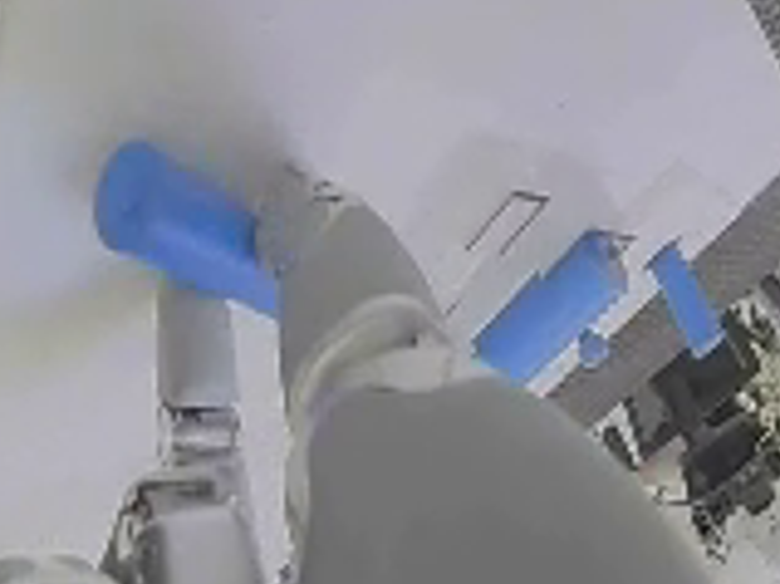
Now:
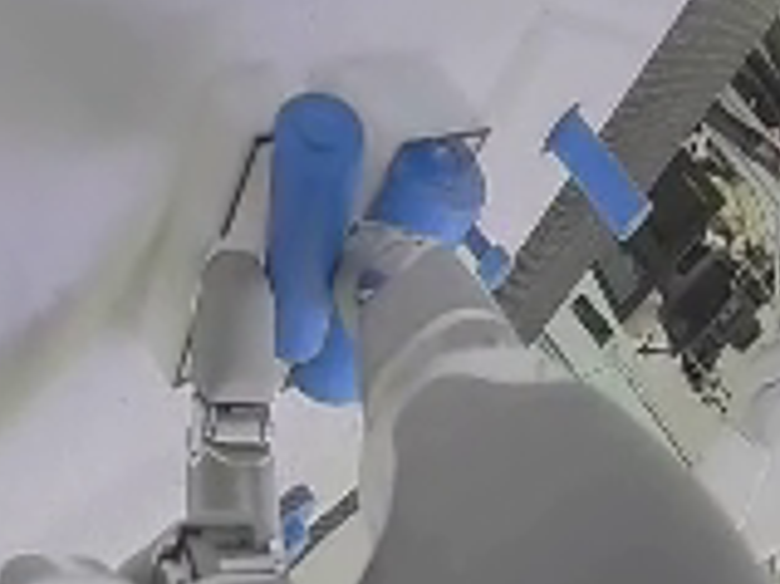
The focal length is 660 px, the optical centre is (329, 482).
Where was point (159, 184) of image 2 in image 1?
[434, 193]
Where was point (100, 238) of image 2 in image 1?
[388, 215]
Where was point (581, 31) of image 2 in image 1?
[696, 180]
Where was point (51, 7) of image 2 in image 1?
[444, 51]
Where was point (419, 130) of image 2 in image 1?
[598, 219]
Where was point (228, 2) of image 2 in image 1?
[520, 89]
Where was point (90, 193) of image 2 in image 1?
[400, 181]
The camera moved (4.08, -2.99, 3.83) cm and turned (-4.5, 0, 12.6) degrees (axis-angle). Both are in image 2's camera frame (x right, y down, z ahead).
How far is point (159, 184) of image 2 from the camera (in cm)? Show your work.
Match in image 1: (434, 193)
Lens distortion: too large to triangulate
Estimated depth ≈ 10.9 cm
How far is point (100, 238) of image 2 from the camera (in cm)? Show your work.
Match in image 1: (388, 215)
Lens distortion: too large to triangulate
Estimated depth ≈ 10.7 cm
